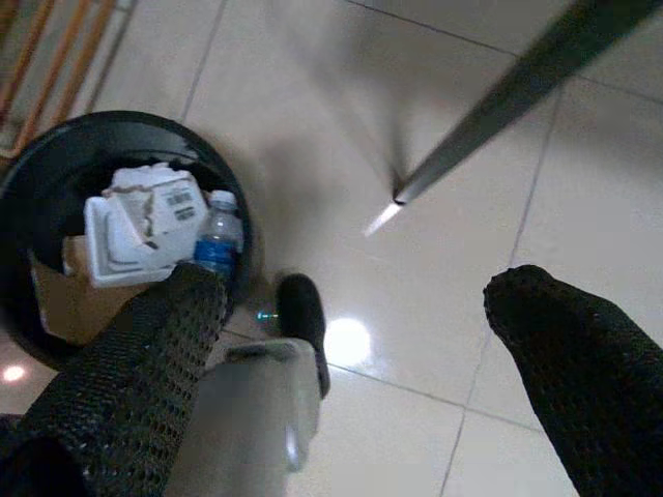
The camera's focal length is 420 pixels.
Prompt: Estimate depth: the spot at (226,99). (in centimetres)
Response: 62.4 centimetres

Prompt: Now determine: the spot at (223,84) or the spot at (19,325), which is farther from the camera?
Response: the spot at (223,84)

Prompt: What depth would a depth sensor at the camera report for the spot at (123,324)? (in centimetres)
Response: 7.0 centimetres

Prompt: Could you estimate how far the spot at (53,152) is from the camera? (in centimetres)
Response: 44.2 centimetres

Prompt: How far from the camera would you say the spot at (361,317) is? (in centimetres)
Response: 62.7 centimetres

Prompt: How far does the spot at (234,129) lie from the point of view of this shot? (in centimetres)
Response: 62.0 centimetres

